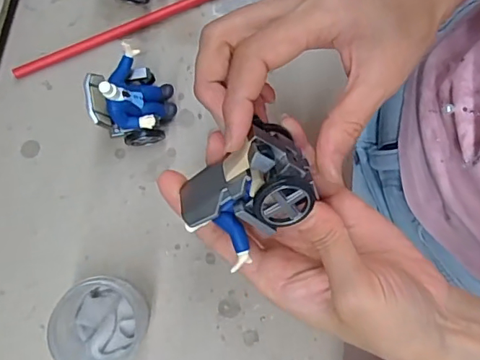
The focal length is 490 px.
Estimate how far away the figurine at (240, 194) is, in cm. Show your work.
Edges: (187, 230), (292, 134)
True size: about 6.6 cm
Size in pixels = sqrt((292 - 187)^2 + (230 - 134)^2) = 142 px
Distance = focal length * true size / size in pixels = 490 * 6.6 / 142 = 22.8 cm
